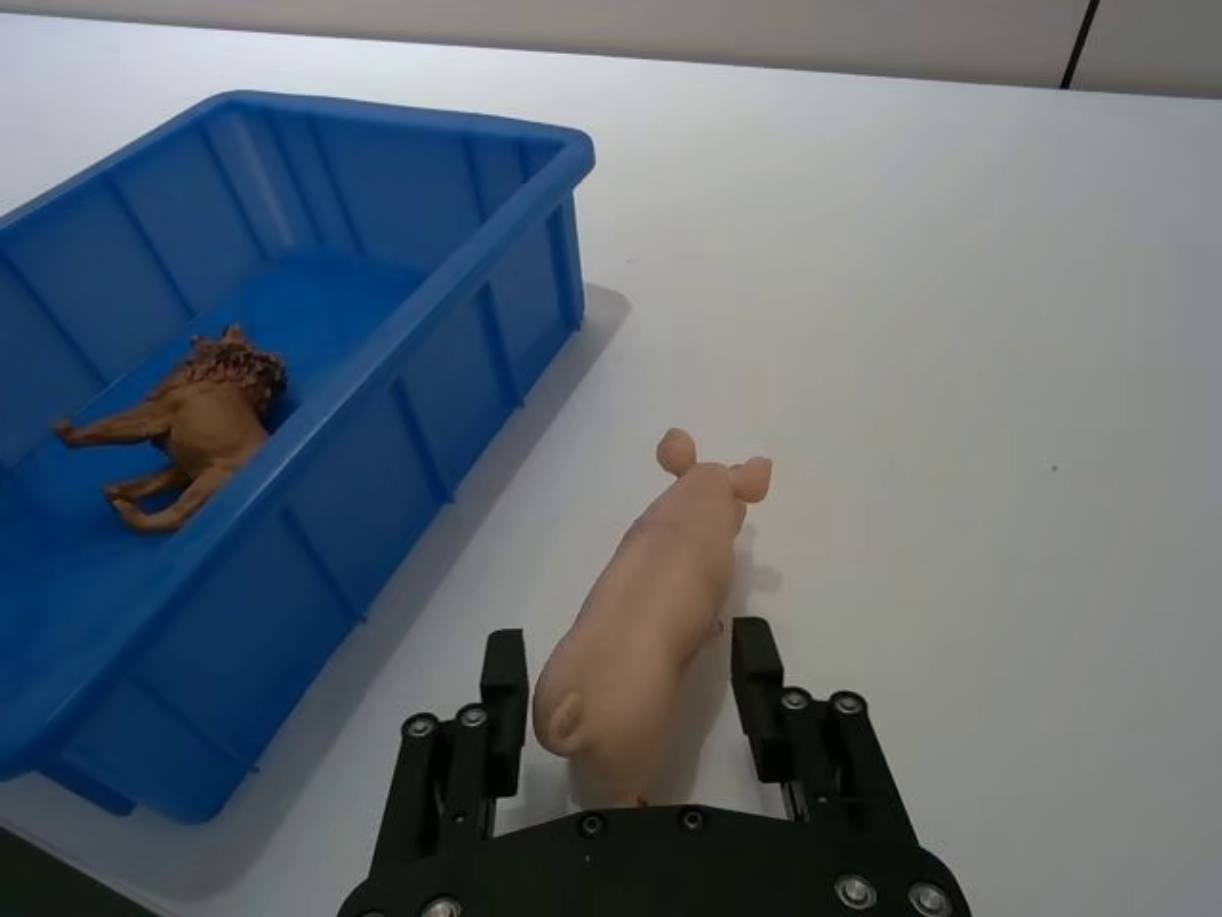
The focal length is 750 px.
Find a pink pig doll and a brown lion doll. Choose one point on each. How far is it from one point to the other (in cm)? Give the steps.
Pink pig doll: pixel (659, 574), depth ≈ 17.1 cm
Brown lion doll: pixel (189, 423), depth ≈ 23.7 cm
Difference in the image plane ≈ 14.9 cm
Depth difference = 23.7 - 17.1 = 6.6 cm
Distance = sqrt(difference in the image plane^2 + depth difference^2) = sqrt(14.9^2 + 6.6^2) = 16.3 cm
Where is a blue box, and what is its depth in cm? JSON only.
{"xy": [382, 117], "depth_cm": 29.0}
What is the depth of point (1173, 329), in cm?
27.8
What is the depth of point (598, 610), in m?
0.165
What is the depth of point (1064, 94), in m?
0.407
